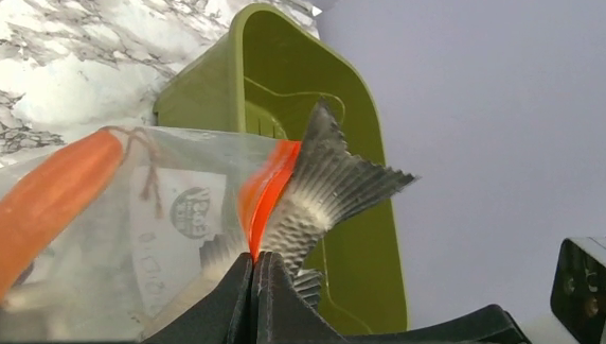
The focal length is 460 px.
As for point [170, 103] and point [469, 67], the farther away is point [469, 67].
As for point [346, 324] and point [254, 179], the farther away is point [346, 324].
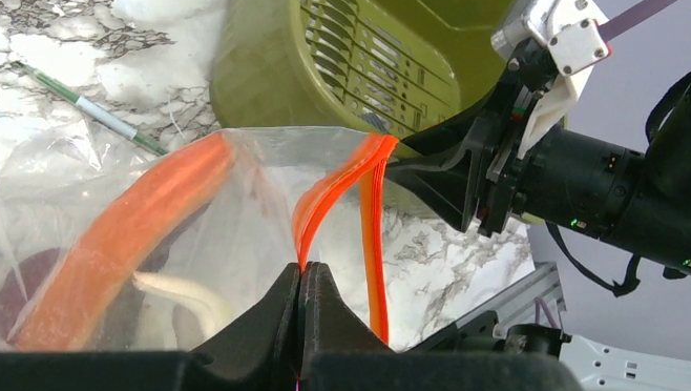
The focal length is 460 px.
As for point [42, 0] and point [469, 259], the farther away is point [469, 259].
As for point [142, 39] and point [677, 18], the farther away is point [677, 18].
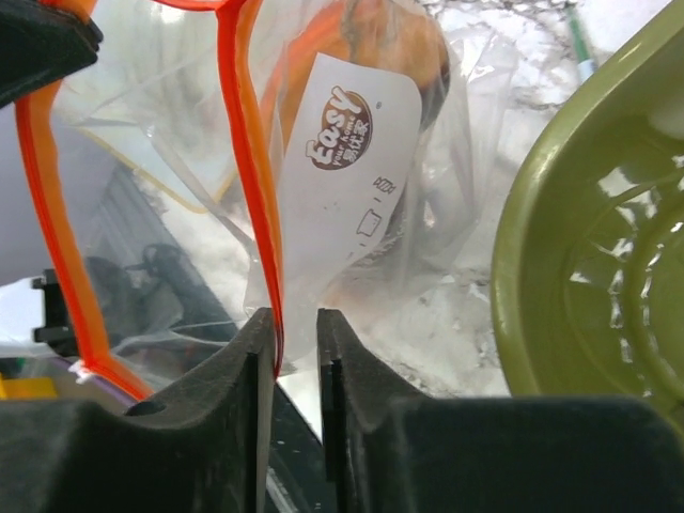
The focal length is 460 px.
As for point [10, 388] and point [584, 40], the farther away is point [10, 388].
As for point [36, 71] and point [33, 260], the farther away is point [33, 260].
